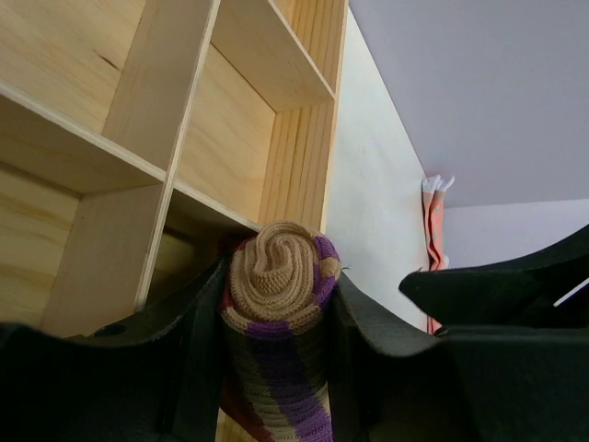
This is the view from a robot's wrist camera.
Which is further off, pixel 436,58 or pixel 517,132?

Pixel 517,132.

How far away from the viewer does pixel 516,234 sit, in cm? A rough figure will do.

82 centimetres.

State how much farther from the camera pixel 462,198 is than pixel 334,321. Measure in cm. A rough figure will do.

76 centimetres.

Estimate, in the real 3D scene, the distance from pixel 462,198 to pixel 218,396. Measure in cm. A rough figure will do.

87 centimetres.

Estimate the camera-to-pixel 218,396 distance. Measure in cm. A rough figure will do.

11 centimetres.

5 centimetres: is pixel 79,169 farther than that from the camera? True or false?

True.

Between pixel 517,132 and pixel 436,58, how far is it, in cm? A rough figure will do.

23 centimetres.

